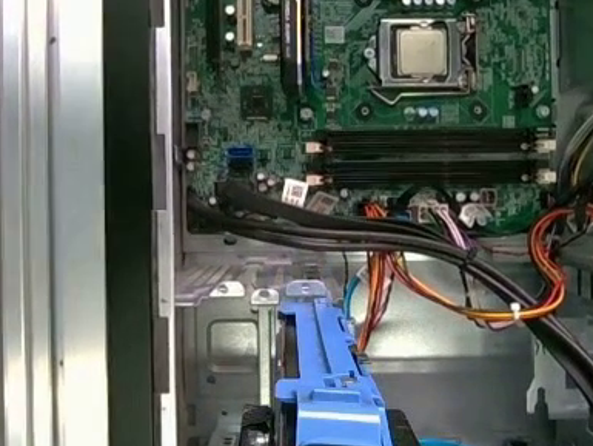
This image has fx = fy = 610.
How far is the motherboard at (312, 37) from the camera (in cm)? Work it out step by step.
True size ≈ 24.3 cm
Edges: (184, 37), (550, 37)
Size in the image = 550 - 184 = 366 px
Depth = focal length * true size / size in the image = 610 * 24.3 / 366 = 40.5 cm
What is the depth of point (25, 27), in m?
0.42
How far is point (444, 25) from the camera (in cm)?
39.7
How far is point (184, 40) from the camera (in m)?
0.40
